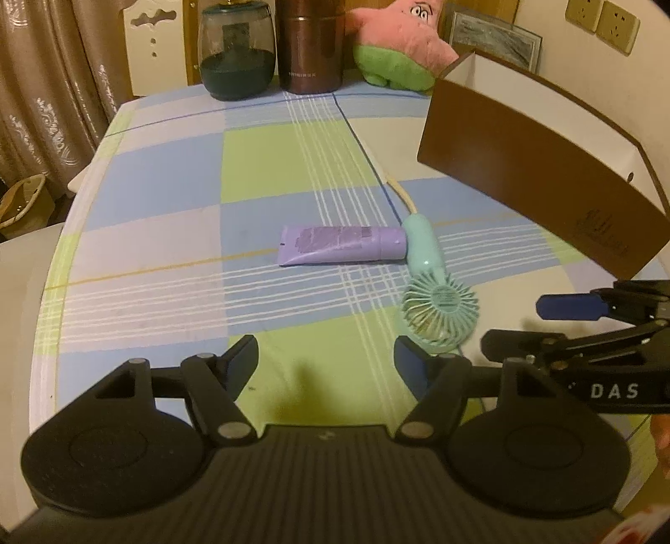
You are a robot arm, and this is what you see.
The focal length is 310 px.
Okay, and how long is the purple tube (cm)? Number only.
11.1
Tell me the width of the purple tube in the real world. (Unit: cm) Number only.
3.2
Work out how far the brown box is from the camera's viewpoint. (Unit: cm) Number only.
26.4
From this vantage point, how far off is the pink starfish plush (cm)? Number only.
37.8
